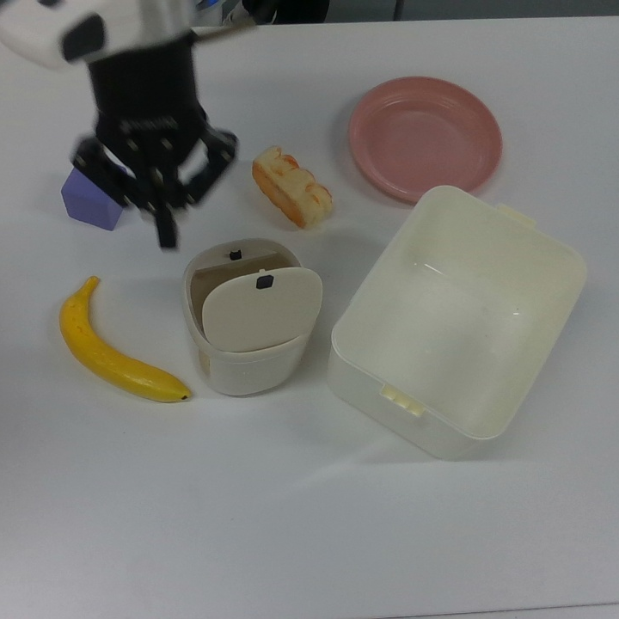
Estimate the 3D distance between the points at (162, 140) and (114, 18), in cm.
10.6
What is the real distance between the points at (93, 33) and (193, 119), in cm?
10.9
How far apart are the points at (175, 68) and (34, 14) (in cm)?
9.7
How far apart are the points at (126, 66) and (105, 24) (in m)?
0.039
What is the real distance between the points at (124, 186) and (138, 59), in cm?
11.8
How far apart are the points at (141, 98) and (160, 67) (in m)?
0.025
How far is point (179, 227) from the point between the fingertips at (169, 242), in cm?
2.4
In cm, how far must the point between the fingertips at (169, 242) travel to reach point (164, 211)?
3.7
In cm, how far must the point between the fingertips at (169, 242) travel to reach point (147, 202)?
5.0
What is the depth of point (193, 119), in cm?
55.1
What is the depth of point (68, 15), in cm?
45.4
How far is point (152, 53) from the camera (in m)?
0.505
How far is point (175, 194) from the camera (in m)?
0.591
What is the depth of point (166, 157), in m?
0.563
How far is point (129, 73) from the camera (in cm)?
50.3
